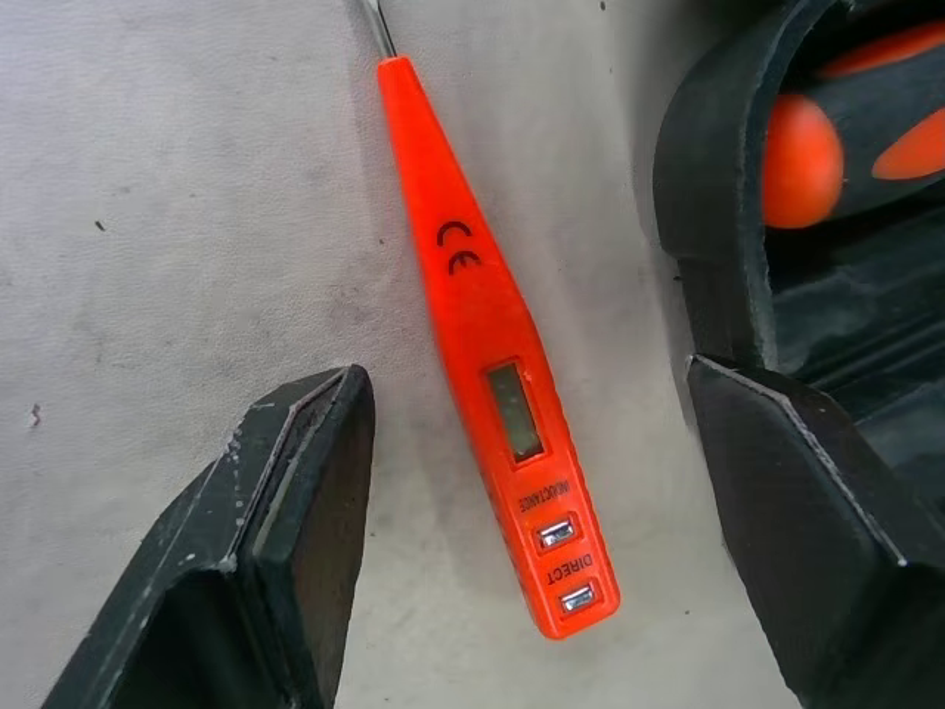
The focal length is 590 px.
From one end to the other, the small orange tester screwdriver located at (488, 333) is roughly 109 millimetres.
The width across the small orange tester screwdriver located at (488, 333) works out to 18 millimetres.
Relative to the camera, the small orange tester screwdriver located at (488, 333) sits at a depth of 100 millimetres.
